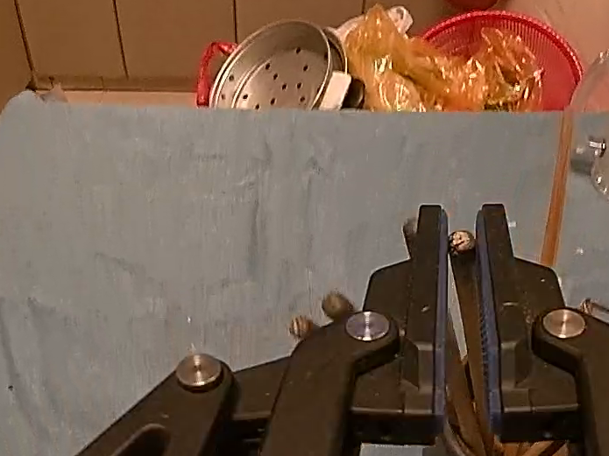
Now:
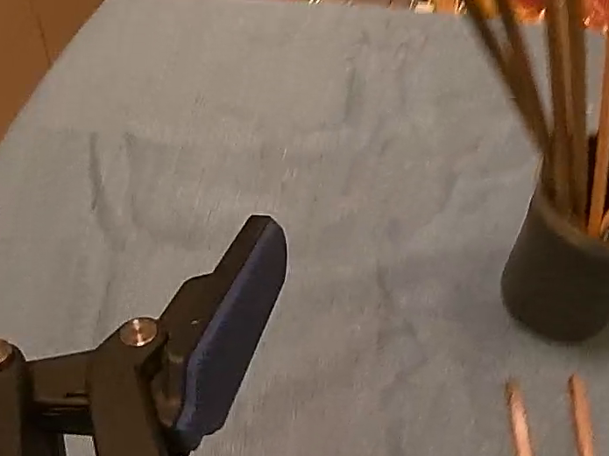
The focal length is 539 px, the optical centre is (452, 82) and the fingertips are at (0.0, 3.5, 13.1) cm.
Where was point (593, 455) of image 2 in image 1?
out of view
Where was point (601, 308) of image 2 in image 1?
out of view
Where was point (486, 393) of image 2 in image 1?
out of view
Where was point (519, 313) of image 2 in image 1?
out of view
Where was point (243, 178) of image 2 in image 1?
[149, 354]
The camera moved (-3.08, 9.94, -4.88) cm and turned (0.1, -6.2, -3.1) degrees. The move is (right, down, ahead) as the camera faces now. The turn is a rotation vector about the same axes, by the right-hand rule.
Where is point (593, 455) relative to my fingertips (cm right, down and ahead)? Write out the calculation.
Same point in image 1: out of view, so can't triangulate
Depth by eye ≈ 22.2 cm
Right of the camera ≈ 7.3 cm
Down from the camera ≈ 19.3 cm
Offset = (right, down, depth) − fingertips = (7.3, 19.3, 22.2) − (0.0, 3.5, 13.1) = (7.3, 15.8, 9.1) cm
Would the fingertips close on that exact spot? no
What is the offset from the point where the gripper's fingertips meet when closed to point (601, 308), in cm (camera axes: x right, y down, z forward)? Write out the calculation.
Same point in image 1: out of view, so can't triangulate
Depth by eye ≈ 26.3 cm
Right of the camera ≈ 8.0 cm
Down from the camera ≈ 12.1 cm
Offset = (right, down, depth) − fingertips = (8.0, 12.1, 26.3) − (0.0, 3.5, 13.1) = (8.0, 8.6, 13.2) cm
Would the fingertips close on that exact spot? no
